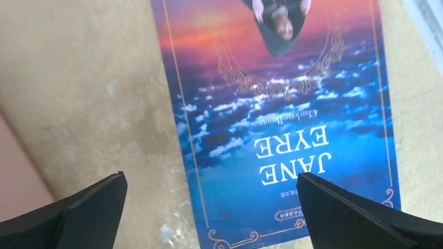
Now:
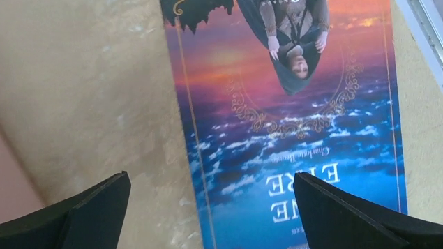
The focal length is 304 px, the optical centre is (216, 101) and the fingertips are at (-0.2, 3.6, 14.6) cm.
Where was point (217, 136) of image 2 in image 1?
[203, 98]
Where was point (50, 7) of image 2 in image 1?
out of view
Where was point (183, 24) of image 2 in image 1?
out of view
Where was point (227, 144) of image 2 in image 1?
[214, 107]
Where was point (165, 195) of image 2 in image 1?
[156, 163]
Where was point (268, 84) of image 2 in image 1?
[254, 46]
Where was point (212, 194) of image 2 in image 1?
[200, 157]
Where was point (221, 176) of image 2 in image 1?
[209, 139]
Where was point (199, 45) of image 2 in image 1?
[184, 8]
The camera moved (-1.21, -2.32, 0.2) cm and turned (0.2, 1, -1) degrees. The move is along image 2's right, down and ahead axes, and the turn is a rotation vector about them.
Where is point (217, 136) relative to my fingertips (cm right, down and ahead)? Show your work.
In image 1: (203, 98)
Lens distortion: small
Corrected for the turn = (203, 98) rotated by (-0.2, -1, 1) degrees = (198, 99)
Shift in y = 99 − 136 = -37 px
Pixels from centre = 99 − 101 = -2 px
Depth = (focal length × move down − pixels from centre × move ahead) ÷ shift = (304 × (-2.32) − (-2) × 0.2) ÷ (-37) = (-705.28 − (-0.4)) ÷ (-37) = -704.88 ÷ (-37) = 19.1 cm
Right of the camera = (x − centre x) × depth ÷ focal length = (217 − 216) × 19.1 ÷ 304 = 0.1 cm
Down from the camera = (y − centre y) × depth ÷ focal length = (136 − 101) × 19.1 ÷ 304 = 2.2 cm
Offset = (right, down, depth) − fingertips = (0.1, 2.2, 19.1) − (-0.2, 3.6, 14.6) = (0.3, -1.4, 4.5) cm
Would the fingertips close on that exact spot? no
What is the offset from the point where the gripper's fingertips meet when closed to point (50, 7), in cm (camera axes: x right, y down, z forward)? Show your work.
In image 1: out of view, so can't triangulate
Estimated depth ≈ 20.6 cm
Right of the camera ≈ -11.4 cm
Down from the camera ≈ -6.5 cm
Offset = (right, down, depth) − fingertips = (-11.4, -6.5, 20.6) − (-0.2, 3.6, 14.6) = (-11.2, -10.1, 6.0) cm
Would the fingertips close on that exact spot? no
